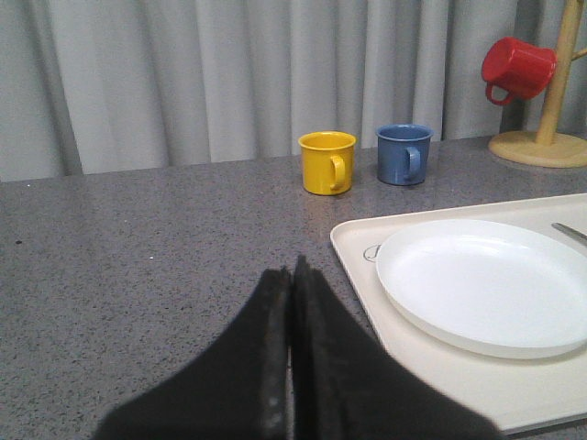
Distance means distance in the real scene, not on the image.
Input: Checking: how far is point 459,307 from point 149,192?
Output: 433 mm
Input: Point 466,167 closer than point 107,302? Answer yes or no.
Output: no
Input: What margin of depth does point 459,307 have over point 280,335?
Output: 287 mm
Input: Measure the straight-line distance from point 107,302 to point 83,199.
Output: 265 mm
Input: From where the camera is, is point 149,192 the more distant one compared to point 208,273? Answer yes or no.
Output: yes
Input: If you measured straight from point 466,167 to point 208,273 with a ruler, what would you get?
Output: 424 mm
